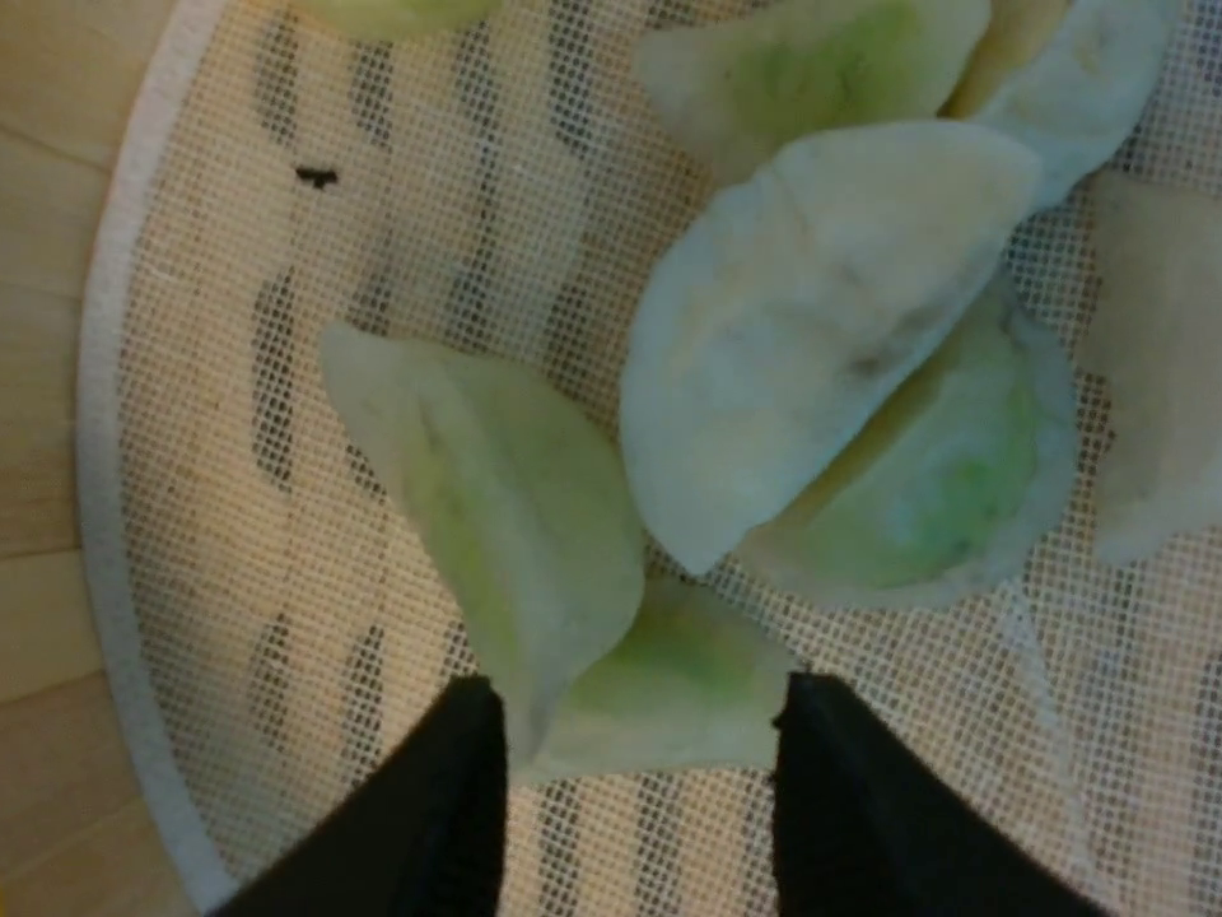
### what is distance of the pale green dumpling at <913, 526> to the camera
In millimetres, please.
134

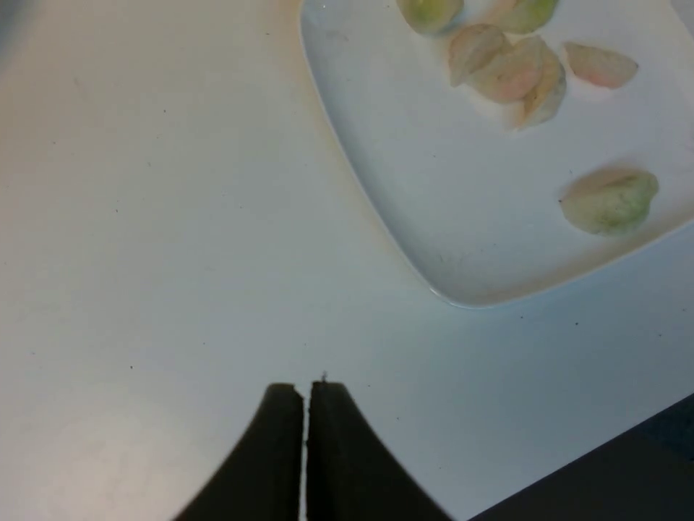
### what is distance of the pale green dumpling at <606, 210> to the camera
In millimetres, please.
392

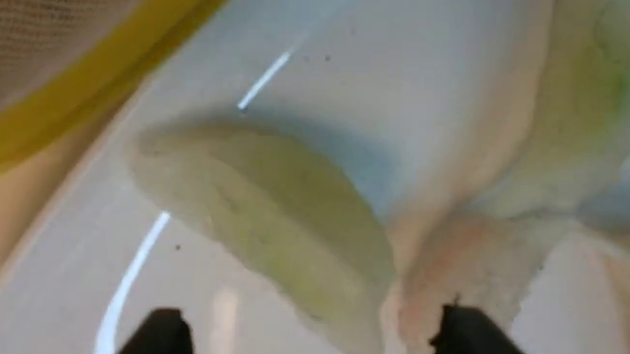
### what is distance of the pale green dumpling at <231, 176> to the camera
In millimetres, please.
173

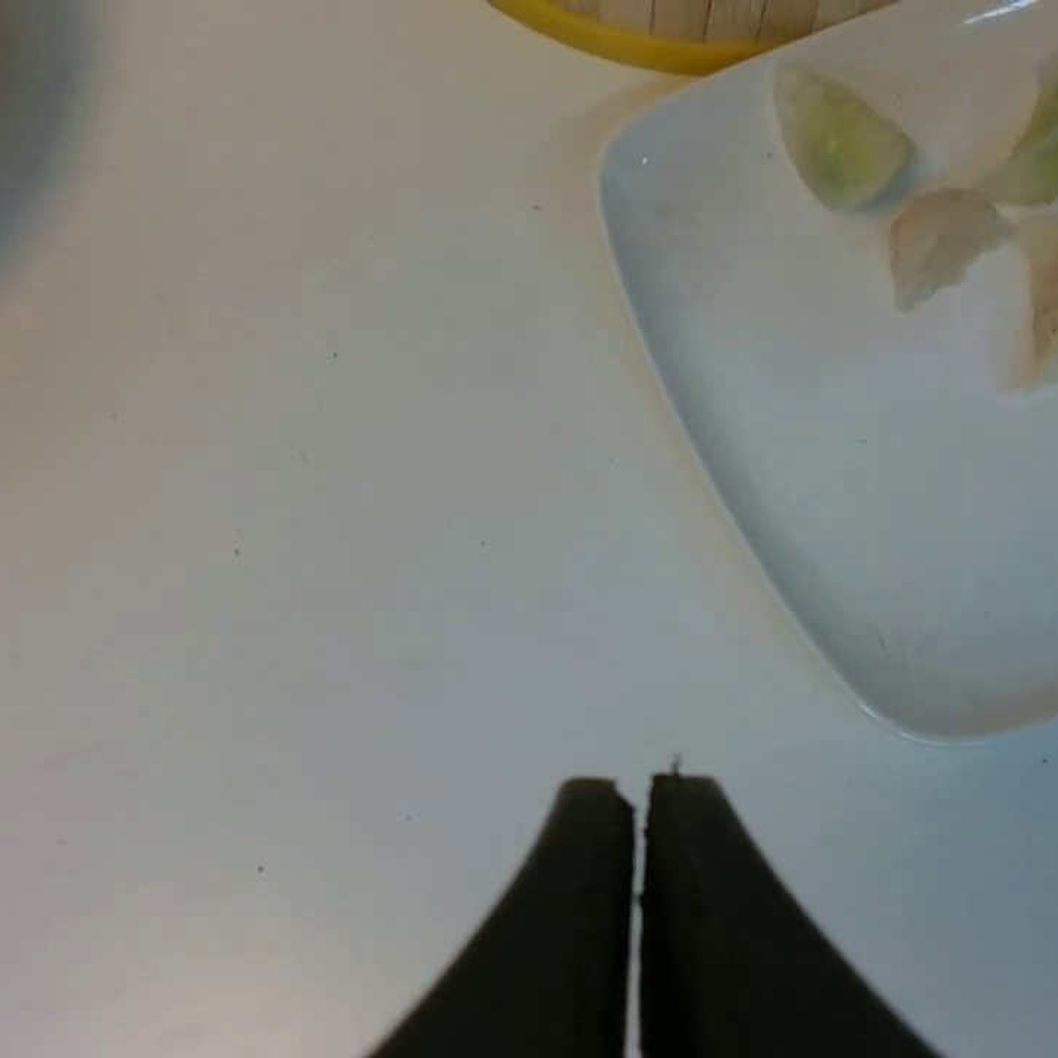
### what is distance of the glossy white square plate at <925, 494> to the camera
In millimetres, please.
421

